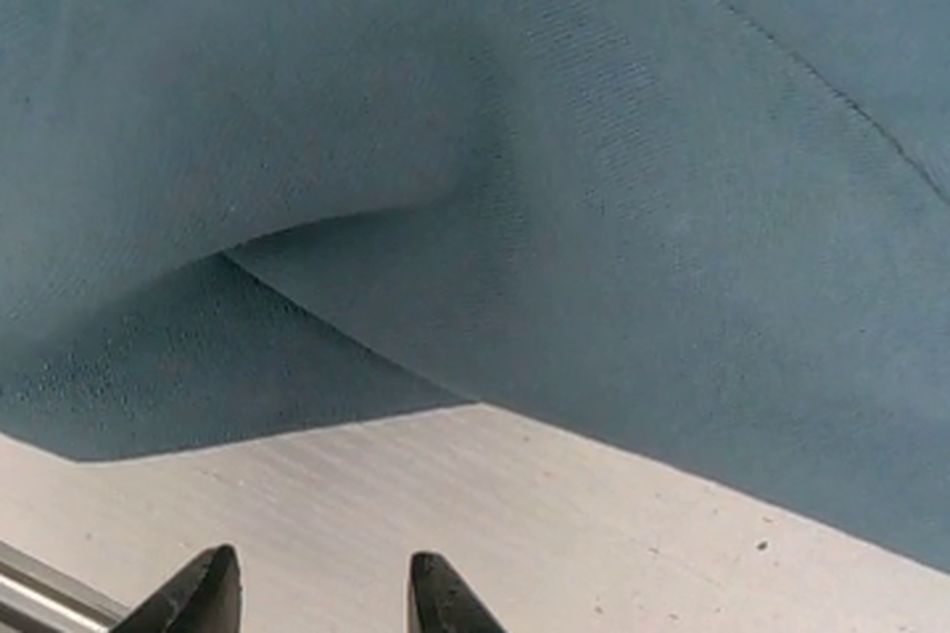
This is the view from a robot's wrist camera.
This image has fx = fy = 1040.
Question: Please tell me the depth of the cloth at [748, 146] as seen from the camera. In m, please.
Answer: 0.136 m

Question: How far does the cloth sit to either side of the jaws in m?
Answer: 0.057 m right

